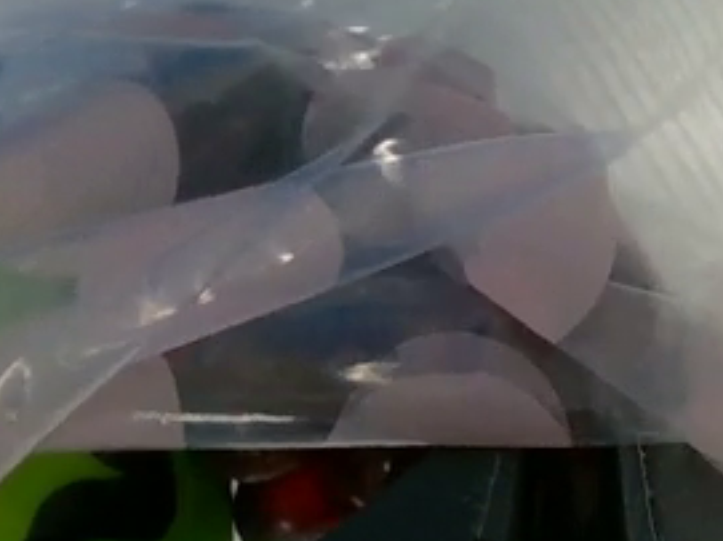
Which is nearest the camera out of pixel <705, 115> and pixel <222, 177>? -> pixel <222, 177>
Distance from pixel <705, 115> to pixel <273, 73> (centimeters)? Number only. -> 11
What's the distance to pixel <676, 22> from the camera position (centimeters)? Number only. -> 25
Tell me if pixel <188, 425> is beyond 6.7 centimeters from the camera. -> Yes
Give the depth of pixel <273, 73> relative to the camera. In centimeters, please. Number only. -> 25
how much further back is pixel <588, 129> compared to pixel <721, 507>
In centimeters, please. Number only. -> 16
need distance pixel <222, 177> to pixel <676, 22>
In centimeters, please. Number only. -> 12
